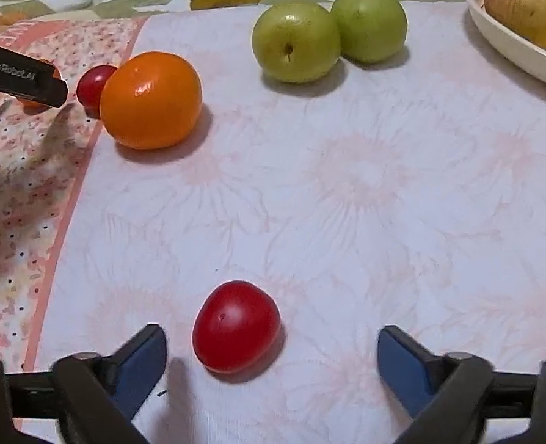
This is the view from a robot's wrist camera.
Relative to the camera, point (297, 352) sits at a depth of 6.8 inches.
The Euclidean distance from point (190, 87) to point (525, 40) measures 8.9 inches.
Measured from the camera, point (190, 87) is 9.4 inches away.
From the lens, point (534, 87) is about 10.7 inches away.
Between point (534, 87) and point (55, 254), the distance is 12.5 inches.
The range offset of point (73, 77) beyond point (55, 254) is 4.0 inches.
Relative to the camera, point (135, 124) sits at a depth of 9.0 inches.
The distance from the camera to point (525, 40) comes out to 10.3 inches.
